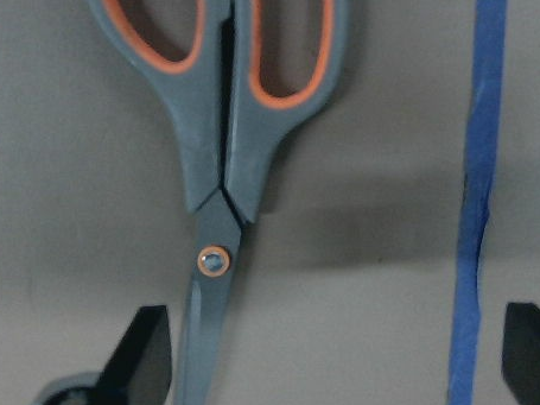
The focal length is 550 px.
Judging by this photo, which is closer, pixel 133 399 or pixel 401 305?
pixel 133 399

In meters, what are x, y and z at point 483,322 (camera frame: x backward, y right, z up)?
(-0.198, 0.077, -0.043)

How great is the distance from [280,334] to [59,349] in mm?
80

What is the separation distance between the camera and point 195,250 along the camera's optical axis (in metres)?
0.19

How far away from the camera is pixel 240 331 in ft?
0.66

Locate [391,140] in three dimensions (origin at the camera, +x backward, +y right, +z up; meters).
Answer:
(-0.185, 0.041, 0.021)

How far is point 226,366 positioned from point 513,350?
0.11m

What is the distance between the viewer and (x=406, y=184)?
18.8 cm

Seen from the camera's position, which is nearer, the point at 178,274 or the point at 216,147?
the point at 216,147

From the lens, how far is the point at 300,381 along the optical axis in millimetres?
206

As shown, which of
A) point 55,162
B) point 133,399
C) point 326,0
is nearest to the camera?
point 133,399

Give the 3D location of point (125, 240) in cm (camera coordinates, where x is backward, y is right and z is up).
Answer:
(-19.5, -5.0, -1.3)

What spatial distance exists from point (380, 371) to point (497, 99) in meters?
0.11

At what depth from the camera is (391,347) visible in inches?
7.91

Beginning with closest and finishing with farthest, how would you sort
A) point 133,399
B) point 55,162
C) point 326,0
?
point 133,399
point 326,0
point 55,162

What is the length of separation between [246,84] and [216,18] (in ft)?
0.07

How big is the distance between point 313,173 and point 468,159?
0.175 feet

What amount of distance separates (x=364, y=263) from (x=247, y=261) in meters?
0.04

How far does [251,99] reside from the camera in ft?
0.57

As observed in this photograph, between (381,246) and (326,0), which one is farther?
(381,246)

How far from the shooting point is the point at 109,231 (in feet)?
0.64

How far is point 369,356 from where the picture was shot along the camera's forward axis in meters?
0.20

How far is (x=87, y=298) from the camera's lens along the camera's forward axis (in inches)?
7.86
